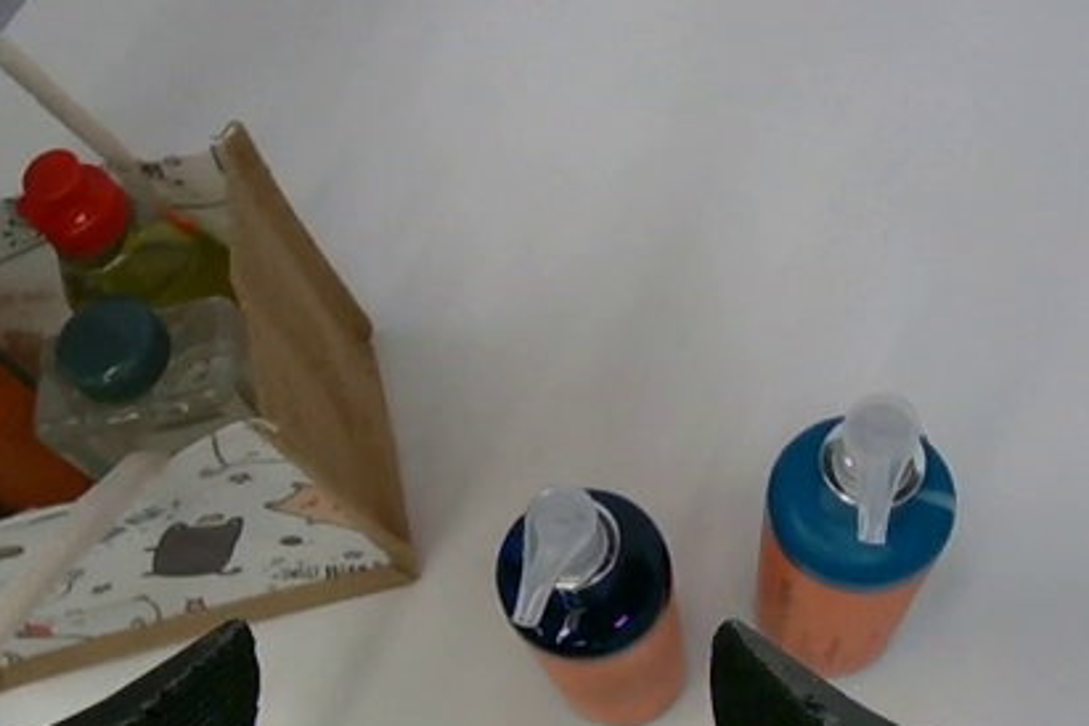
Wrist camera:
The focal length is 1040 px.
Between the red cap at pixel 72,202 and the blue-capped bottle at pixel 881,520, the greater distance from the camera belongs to the red cap.
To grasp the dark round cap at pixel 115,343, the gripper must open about three centimetres.
